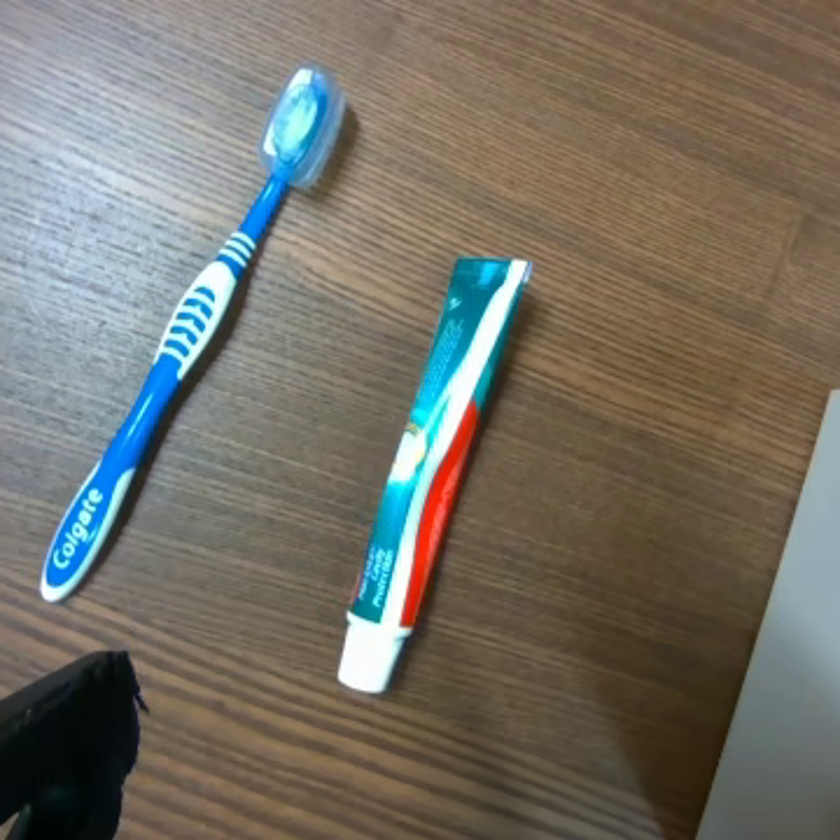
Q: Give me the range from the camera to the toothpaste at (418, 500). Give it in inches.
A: 9.2 inches.
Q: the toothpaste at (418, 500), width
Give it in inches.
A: 0.9 inches.
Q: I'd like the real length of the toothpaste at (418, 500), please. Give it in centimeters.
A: 14.1 centimeters.
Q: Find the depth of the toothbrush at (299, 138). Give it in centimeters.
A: 23.3 centimeters.
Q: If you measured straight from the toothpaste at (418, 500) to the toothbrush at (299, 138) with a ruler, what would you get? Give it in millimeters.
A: 118 millimeters.
